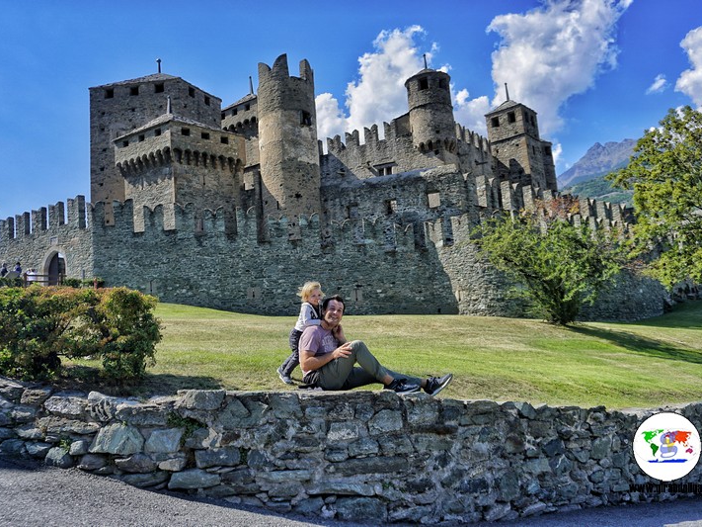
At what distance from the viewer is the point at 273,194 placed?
111ft

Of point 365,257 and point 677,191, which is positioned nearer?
point 677,191

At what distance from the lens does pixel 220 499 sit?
6.02m

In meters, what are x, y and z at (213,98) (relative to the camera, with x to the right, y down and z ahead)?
(-11.43, -13.72, 45.43)

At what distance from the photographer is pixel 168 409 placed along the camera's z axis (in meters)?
6.08

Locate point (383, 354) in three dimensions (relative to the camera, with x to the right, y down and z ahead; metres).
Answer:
(0.72, 2.01, 12.15)

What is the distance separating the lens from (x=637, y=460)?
26.9ft

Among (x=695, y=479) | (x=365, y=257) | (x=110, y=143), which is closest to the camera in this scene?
(x=695, y=479)

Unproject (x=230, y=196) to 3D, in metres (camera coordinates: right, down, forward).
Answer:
(-7.87, -4.38, 35.65)

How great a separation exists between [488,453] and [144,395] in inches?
179

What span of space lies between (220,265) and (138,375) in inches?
710

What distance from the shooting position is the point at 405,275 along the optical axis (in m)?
24.5

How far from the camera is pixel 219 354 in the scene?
10551 mm

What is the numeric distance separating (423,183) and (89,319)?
27235mm

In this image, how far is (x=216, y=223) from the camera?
25.8 metres

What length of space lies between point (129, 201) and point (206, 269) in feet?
20.5

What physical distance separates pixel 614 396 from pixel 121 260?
77.2 feet

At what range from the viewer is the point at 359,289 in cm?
2451

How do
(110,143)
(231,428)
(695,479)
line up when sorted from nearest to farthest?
(231,428) → (695,479) → (110,143)

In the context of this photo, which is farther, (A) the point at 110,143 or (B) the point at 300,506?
(A) the point at 110,143

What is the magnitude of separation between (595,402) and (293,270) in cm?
1693

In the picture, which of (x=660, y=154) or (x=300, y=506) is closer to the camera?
(x=300, y=506)

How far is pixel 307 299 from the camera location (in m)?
7.60
